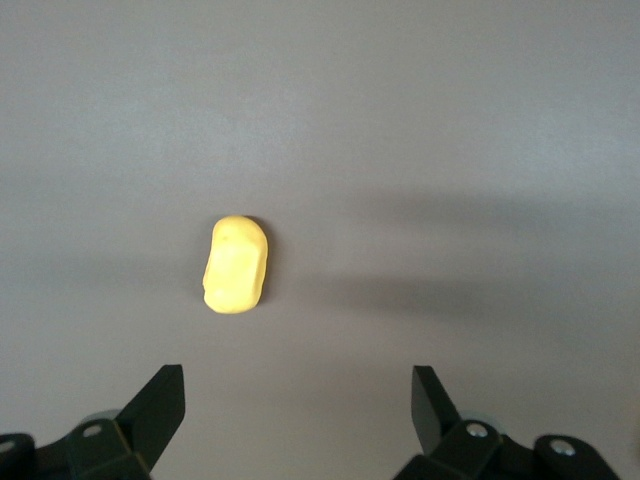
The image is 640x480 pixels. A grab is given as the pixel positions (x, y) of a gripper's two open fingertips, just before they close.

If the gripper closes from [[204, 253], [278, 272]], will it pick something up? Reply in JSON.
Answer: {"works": true}

